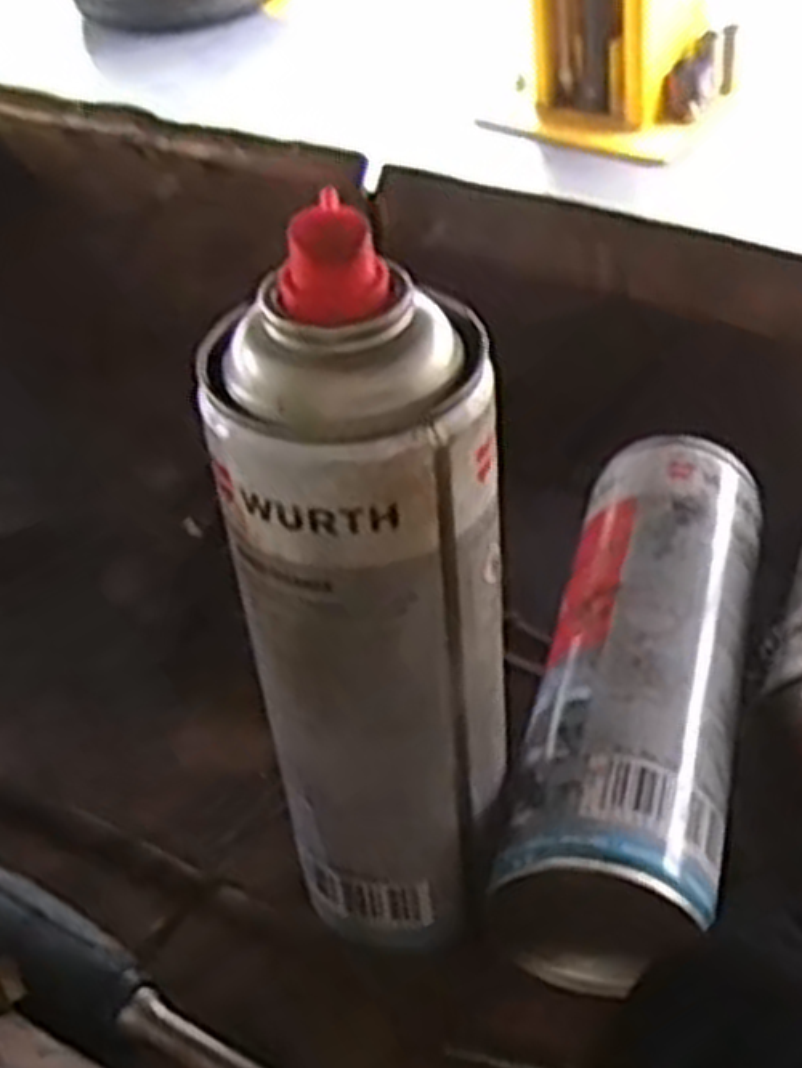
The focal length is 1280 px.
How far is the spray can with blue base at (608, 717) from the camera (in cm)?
42.0
